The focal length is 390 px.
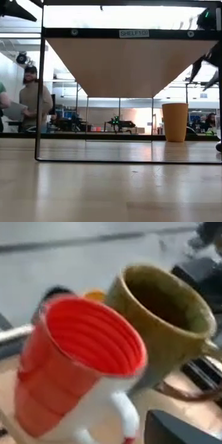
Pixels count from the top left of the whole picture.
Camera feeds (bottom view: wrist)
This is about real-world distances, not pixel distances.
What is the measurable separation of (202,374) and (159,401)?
1.231ft

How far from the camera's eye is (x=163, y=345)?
0.34m

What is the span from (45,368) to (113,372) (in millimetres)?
73

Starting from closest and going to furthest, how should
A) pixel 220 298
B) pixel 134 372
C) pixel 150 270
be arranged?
pixel 134 372, pixel 150 270, pixel 220 298

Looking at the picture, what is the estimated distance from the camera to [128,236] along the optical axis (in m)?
3.65

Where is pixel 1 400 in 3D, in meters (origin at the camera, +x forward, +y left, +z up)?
(0.329, 0.097, -0.060)

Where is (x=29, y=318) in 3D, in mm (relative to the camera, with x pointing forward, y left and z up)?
(2081, 452, 78)

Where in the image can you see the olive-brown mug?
[165, 323]

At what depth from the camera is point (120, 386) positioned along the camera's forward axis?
26.7 cm

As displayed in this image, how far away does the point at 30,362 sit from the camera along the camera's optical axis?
27.8 cm

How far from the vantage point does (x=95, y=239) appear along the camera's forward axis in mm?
3299

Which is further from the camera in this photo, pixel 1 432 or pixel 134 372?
pixel 1 432

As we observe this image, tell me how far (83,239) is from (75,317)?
2979mm

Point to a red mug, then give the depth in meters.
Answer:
(77, 370), 0.254 meters

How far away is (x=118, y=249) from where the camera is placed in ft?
10.94

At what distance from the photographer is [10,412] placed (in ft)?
1.06

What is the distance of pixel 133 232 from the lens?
3797 millimetres

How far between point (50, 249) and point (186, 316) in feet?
8.24
